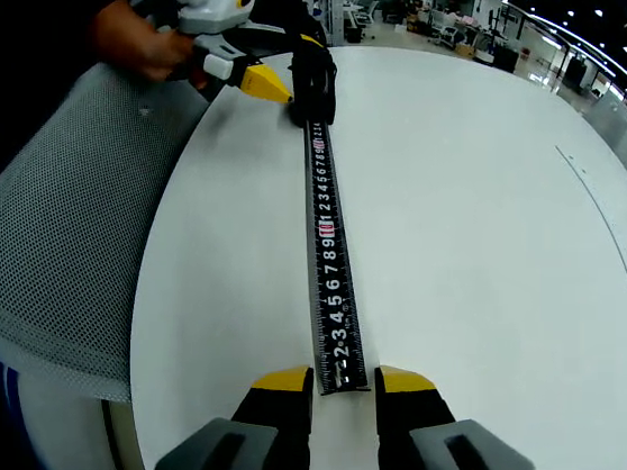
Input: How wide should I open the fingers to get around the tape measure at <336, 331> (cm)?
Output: 2.5 cm
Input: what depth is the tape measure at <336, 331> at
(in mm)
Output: 131 mm
